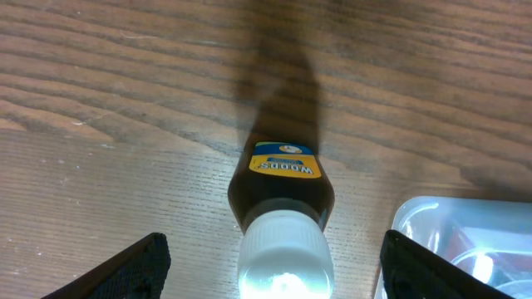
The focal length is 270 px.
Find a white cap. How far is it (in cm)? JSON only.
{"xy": [285, 262], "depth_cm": 7.4}
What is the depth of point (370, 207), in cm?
19.5
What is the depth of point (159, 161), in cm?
18.8
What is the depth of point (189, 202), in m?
0.197
